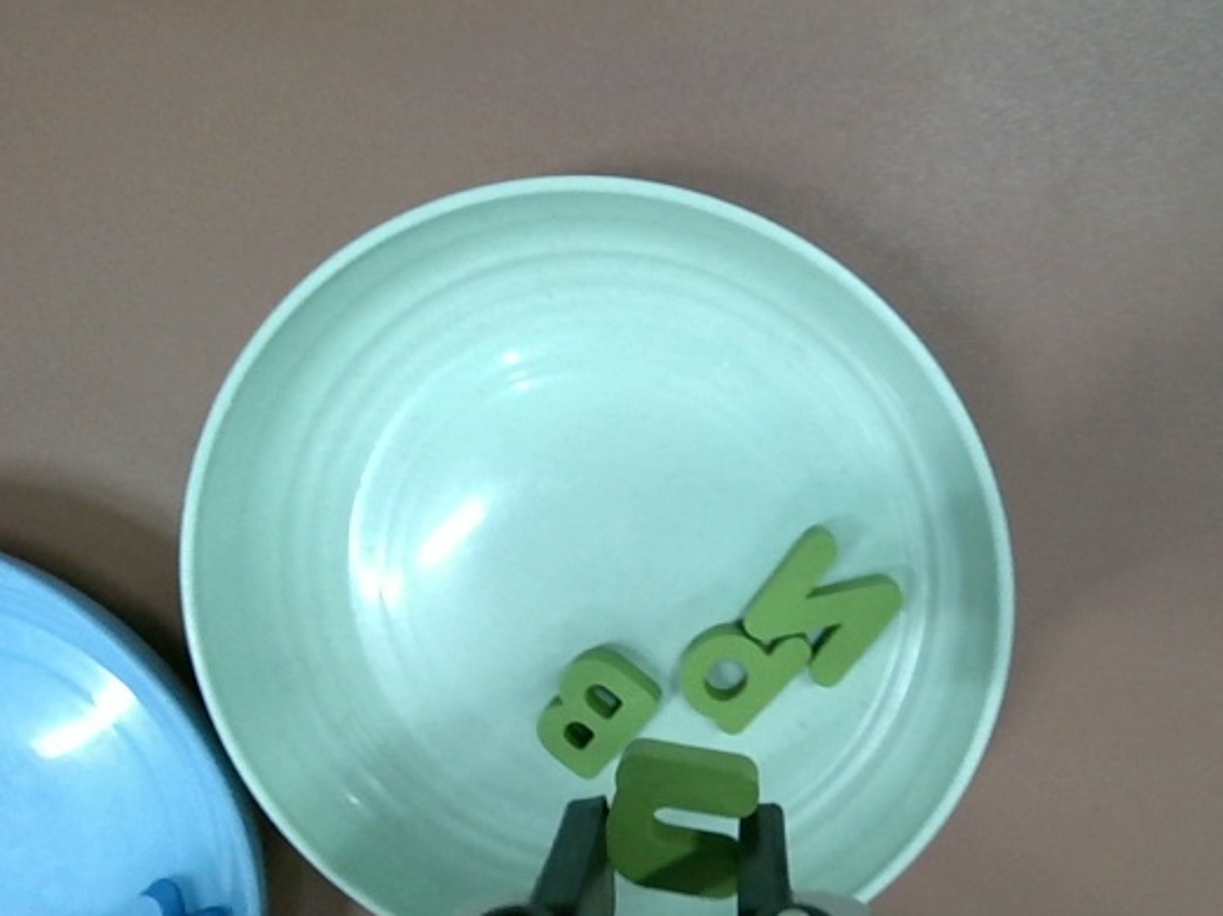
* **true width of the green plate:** 195 millimetres
